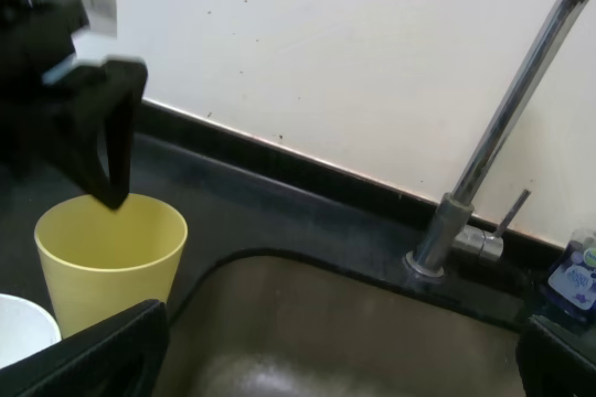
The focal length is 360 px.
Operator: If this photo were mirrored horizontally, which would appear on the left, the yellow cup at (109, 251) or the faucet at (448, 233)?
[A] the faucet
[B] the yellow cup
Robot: [A] the faucet
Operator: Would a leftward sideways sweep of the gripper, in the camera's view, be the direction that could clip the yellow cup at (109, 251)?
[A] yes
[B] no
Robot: [A] yes
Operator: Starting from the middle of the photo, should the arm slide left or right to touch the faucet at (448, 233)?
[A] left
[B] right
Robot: [B] right
